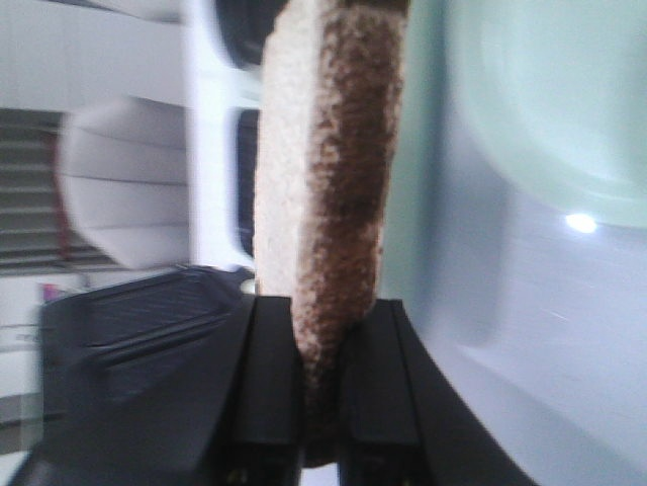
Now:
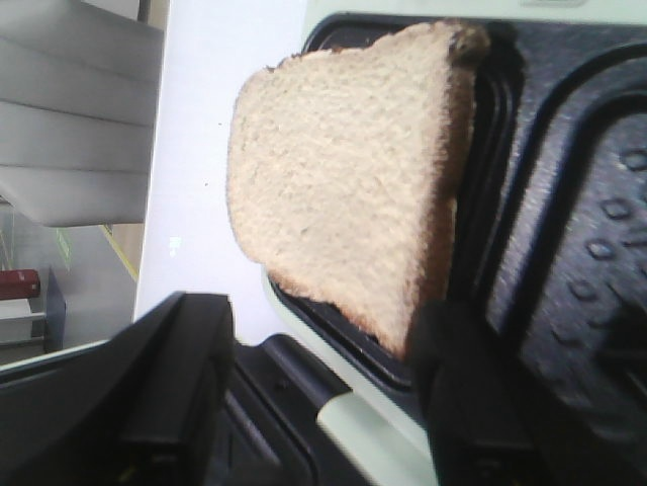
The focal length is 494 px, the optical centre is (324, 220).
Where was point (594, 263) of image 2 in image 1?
hidden
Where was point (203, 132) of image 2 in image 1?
[219, 176]
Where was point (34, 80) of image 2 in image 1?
[120, 162]
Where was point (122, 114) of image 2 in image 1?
[186, 177]
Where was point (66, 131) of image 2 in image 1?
[146, 196]
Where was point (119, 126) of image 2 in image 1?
[184, 186]
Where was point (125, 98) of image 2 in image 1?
[186, 165]
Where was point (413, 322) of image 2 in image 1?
hidden
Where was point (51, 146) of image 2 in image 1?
[136, 209]
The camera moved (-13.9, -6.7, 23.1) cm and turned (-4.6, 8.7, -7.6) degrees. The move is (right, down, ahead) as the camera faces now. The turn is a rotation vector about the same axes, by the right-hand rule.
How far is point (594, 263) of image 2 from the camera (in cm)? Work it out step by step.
In image 1: hidden, so can't triangulate
Depth ≈ 13.7 cm
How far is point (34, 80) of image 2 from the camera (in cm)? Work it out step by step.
In image 1: (120, 162)
Lens distortion: small
Corrected for the turn = (120, 162) rotated by (4.6, -8.7, 7.6) degrees = (35, 81)
Disparity in x = 35 − 34 = 1 px, too small to triangulate
Depth ≈ 110.4 cm
